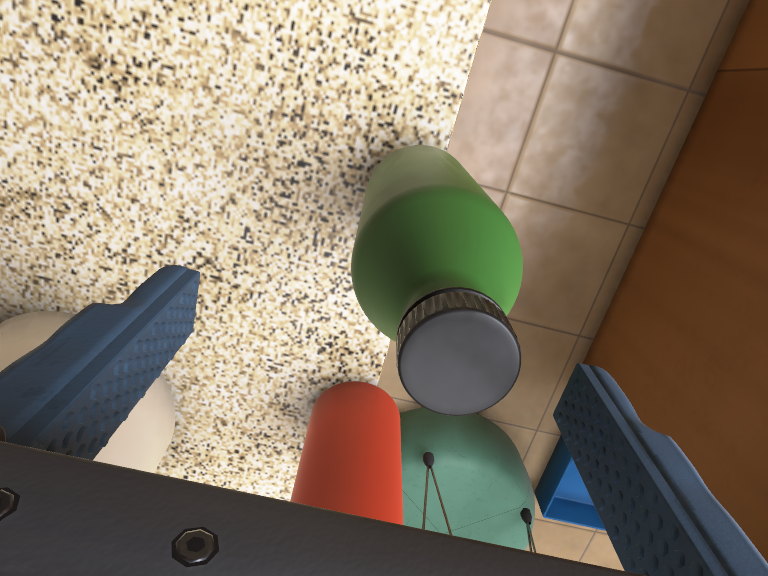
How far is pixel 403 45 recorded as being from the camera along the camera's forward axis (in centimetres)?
31.0

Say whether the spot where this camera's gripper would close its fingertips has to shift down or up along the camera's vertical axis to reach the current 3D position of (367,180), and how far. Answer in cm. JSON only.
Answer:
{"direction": "up", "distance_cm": 8.8}

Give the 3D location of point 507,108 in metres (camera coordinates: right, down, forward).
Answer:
(0.283, -0.411, 1.181)

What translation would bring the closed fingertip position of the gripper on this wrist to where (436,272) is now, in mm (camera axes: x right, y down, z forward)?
(16, -22, 14)

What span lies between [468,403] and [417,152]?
0.184 meters

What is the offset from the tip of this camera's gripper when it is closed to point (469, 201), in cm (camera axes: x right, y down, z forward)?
(3.1, -4.9, 3.9)

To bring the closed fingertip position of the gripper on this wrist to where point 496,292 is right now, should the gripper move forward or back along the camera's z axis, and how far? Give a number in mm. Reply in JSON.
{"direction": "forward", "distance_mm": 22}

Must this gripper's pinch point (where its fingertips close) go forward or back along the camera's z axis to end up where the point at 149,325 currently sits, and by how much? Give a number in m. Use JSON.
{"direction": "back", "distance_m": 0.038}

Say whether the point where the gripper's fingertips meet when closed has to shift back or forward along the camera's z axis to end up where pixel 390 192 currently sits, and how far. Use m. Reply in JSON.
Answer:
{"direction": "forward", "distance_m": 0.060}

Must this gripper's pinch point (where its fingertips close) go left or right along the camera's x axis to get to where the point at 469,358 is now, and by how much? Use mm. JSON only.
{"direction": "right", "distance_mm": 22}

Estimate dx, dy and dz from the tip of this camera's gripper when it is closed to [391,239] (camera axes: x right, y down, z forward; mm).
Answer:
(2, -35, 33)

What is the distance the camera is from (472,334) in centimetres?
13.6

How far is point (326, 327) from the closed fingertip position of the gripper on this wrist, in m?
0.233

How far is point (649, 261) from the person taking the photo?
1224 mm

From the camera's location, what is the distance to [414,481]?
1307mm

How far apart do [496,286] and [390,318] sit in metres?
0.038

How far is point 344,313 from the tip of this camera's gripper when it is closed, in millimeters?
226

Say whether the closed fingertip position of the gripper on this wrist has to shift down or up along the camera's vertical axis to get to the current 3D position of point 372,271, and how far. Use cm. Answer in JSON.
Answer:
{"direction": "up", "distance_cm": 2.3}

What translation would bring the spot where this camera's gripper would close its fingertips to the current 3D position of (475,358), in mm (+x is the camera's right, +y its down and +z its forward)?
(24, 2, -13)
